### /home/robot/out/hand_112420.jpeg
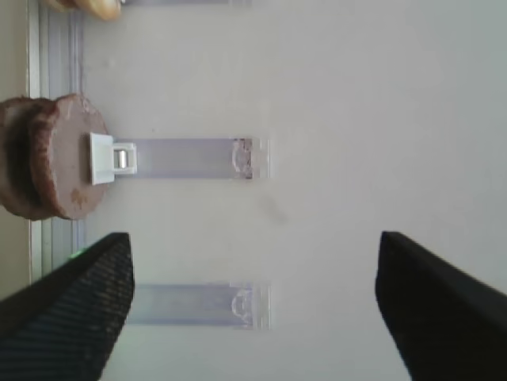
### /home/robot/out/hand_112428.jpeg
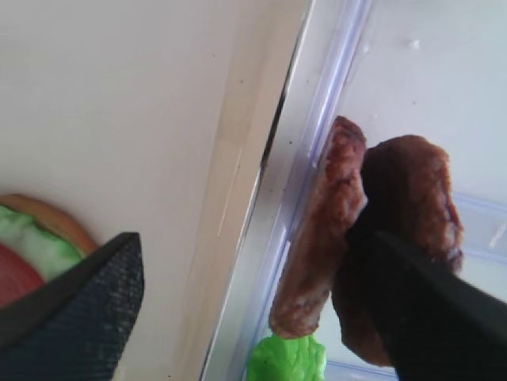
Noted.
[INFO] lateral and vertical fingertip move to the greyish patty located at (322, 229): Right: 2.1 cm / up: 1.0 cm.
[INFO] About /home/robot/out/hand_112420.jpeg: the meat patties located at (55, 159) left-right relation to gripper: Left.
